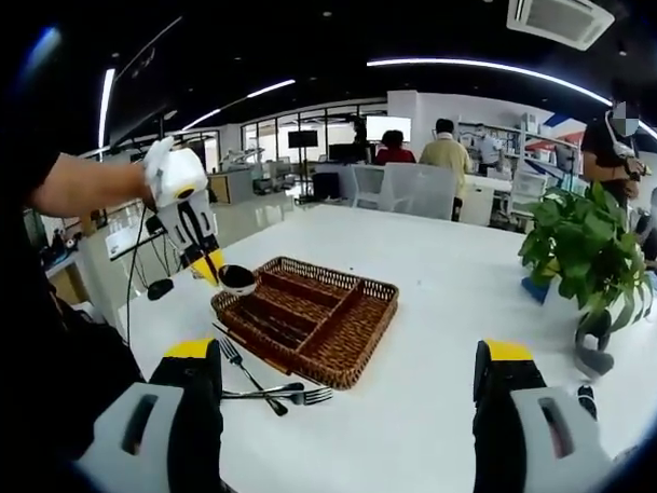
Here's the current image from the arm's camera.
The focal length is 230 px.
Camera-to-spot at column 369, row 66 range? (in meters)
3.411

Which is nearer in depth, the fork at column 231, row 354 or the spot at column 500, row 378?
spot at column 500, row 378

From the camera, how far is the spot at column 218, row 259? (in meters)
0.291

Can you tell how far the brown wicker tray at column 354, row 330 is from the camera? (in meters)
0.434

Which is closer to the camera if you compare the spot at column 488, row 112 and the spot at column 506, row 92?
spot at column 506, row 92

